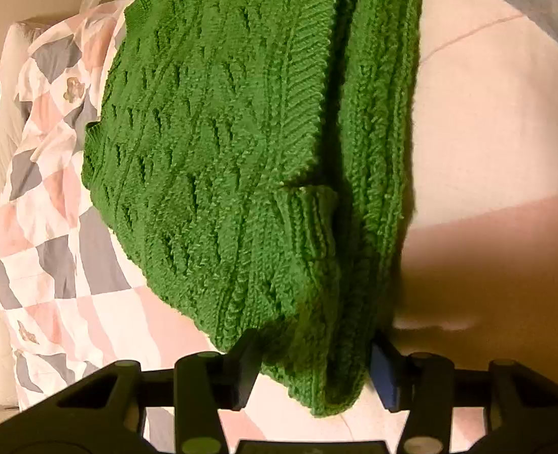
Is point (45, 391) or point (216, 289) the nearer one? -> point (216, 289)
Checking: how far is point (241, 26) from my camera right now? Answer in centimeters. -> 19.4
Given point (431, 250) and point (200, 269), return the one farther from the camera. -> point (200, 269)
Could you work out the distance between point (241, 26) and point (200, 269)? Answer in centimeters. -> 13.6
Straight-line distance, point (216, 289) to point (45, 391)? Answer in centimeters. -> 88.9
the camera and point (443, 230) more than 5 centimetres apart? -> Yes.
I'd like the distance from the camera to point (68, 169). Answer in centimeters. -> 60.3
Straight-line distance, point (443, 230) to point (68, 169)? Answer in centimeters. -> 66.3
